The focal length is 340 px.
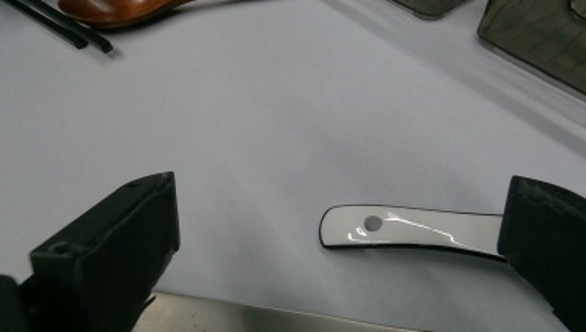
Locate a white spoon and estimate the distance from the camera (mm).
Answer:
[410,230], 115 mm

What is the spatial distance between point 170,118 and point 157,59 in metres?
0.05

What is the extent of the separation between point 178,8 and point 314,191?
0.573ft

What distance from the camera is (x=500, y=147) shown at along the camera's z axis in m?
0.14

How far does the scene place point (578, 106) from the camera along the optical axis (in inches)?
5.93

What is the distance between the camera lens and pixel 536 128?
0.479 ft

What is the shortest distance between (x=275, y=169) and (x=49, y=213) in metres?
0.10

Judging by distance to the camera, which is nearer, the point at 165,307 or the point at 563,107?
the point at 165,307

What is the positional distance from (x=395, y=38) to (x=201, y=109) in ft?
0.37

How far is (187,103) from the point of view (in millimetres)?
178

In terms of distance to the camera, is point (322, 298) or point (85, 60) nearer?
point (322, 298)

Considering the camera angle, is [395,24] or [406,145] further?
[395,24]

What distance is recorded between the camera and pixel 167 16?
229 mm

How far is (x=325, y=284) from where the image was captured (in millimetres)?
119

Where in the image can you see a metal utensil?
[285, 328]

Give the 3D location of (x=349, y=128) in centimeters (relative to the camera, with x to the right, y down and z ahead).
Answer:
(2.6, -1.7, 15.7)

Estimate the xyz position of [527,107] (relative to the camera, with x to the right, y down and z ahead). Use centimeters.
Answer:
(10.8, -2.7, 15.3)

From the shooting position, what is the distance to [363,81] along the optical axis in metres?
0.17

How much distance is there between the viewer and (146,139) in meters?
0.17
